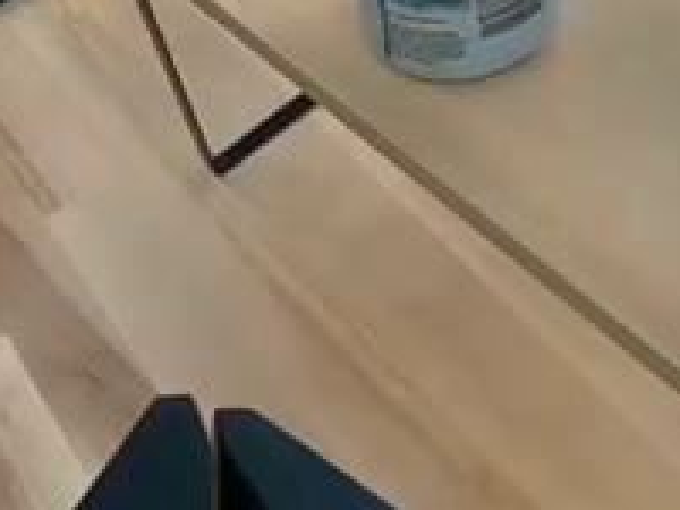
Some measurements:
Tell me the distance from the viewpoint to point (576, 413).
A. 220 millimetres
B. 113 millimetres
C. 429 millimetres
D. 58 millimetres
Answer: C
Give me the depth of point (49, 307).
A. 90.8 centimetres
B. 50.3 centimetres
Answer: B
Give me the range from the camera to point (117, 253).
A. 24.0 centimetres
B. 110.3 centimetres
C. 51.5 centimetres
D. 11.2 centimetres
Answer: C
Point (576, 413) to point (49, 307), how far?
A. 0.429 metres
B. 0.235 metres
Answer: B
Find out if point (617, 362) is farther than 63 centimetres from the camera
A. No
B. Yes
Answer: A
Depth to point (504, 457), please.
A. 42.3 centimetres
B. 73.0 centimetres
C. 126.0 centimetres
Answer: A
